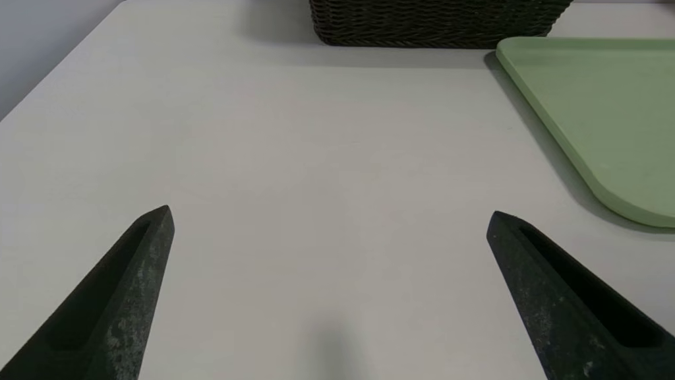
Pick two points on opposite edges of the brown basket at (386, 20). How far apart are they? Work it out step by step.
True size ~ 23.4 cm
Edges: (313, 20), (555, 20)
Apparent size = 555 - 313 = 242 px
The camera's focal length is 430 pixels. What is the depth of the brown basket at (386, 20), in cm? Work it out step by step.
Depth = focal length * true size / apparent size = 430 * 23.4 / 242 = 41.6 cm
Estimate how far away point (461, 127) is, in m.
0.323
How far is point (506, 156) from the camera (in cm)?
29.6
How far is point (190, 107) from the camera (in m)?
0.345
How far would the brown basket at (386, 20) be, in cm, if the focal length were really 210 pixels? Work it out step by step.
Depth = focal length * true size / apparent size = 210 * 23.4 / 242 = 20.3 cm
